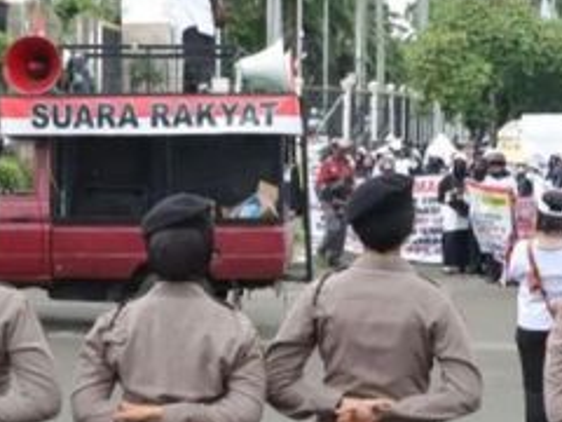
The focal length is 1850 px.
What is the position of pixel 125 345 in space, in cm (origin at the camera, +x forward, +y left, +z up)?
(549, 46, -40)

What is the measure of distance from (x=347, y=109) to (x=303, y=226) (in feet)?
101

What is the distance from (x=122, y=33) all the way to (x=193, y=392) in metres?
32.5

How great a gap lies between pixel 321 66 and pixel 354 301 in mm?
67873

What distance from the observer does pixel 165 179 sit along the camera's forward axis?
16.3 metres

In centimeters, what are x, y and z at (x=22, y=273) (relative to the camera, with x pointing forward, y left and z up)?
(1611, 225, -54)

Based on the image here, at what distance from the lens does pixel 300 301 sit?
5.77 meters

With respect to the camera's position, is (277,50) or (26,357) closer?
(26,357)

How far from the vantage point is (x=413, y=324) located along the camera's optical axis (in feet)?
18.3

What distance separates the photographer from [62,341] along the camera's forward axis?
1639cm

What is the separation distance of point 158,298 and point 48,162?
10770 mm

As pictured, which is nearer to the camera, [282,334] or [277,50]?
[282,334]

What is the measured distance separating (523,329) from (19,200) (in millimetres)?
6967

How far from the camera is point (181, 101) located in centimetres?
1601

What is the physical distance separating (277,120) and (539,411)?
598 centimetres

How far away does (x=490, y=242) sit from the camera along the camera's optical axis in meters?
23.5

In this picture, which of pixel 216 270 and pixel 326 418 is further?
pixel 216 270

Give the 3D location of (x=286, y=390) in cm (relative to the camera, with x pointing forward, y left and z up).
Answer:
(567, -2, -55)

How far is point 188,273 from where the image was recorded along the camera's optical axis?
5527 mm

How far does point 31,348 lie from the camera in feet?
18.1

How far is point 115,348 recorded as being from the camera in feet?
18.1
